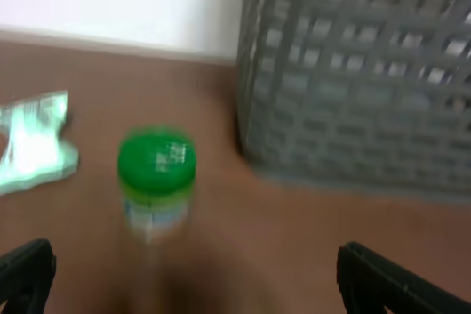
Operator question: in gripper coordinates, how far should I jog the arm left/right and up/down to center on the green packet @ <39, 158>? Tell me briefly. It's 16 centimetres to the left and 6 centimetres down.
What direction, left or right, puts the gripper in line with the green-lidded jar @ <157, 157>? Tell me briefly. Easy: left.
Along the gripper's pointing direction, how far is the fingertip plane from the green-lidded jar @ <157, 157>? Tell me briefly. It's 14 centimetres.
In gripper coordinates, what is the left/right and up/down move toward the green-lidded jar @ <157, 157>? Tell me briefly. Go 3 centimetres to the left and 3 centimetres down.
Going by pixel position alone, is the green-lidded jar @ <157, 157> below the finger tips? No.
